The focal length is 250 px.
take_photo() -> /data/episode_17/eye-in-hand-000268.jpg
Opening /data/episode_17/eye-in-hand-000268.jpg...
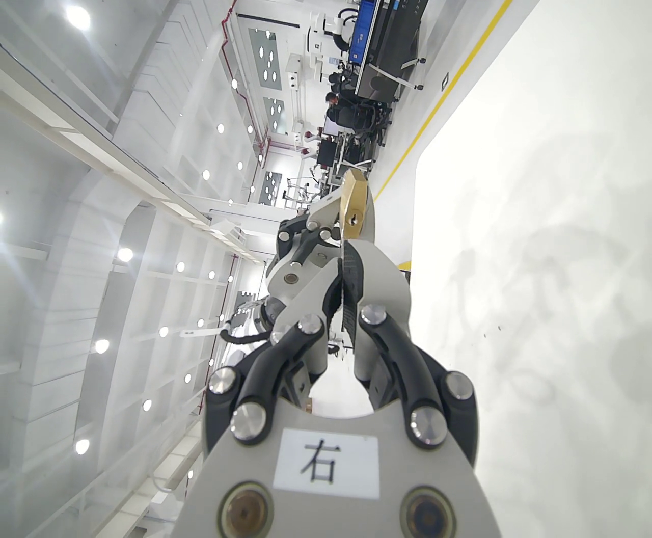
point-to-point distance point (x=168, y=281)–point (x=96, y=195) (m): 2.2
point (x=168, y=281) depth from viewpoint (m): 5.0
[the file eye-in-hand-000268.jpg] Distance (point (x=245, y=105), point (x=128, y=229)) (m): 4.5
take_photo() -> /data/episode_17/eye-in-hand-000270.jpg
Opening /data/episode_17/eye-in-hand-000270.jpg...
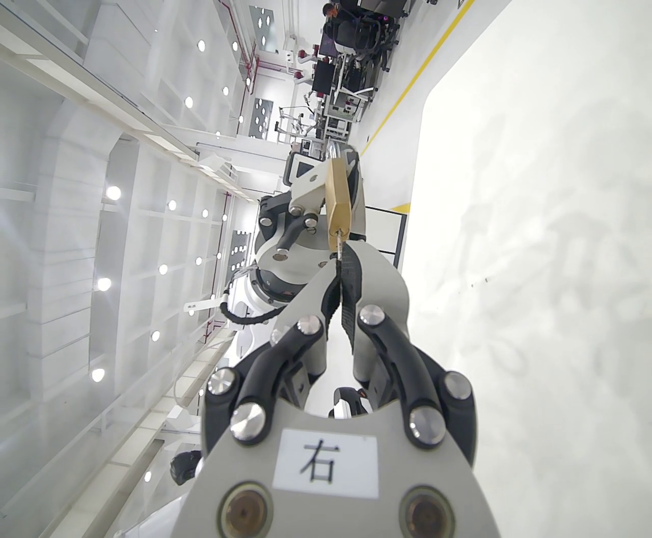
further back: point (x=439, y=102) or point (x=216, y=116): point (x=216, y=116)
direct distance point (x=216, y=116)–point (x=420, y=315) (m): 7.2
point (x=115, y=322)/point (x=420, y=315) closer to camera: point (x=420, y=315)
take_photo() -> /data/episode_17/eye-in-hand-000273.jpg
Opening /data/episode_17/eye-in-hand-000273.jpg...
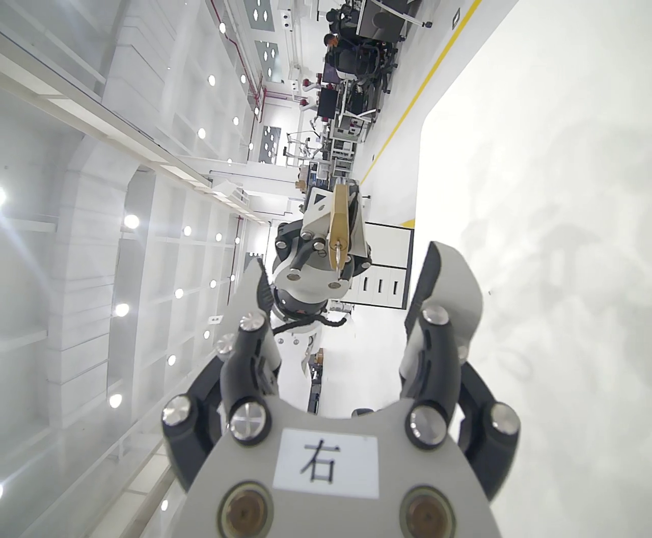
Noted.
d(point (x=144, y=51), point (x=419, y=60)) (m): 4.5
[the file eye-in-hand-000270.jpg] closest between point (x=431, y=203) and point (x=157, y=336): point (x=431, y=203)
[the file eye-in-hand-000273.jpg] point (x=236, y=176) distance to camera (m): 5.6
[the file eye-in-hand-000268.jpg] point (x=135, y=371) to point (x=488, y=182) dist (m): 6.0
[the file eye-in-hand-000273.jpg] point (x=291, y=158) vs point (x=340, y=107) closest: point (x=340, y=107)
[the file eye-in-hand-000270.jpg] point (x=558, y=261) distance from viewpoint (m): 0.2
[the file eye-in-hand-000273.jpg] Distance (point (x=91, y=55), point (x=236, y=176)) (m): 3.0
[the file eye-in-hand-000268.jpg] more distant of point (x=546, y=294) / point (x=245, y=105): point (x=245, y=105)
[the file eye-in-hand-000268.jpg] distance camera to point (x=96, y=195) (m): 3.4
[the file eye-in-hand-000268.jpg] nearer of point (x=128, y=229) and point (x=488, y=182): point (x=488, y=182)
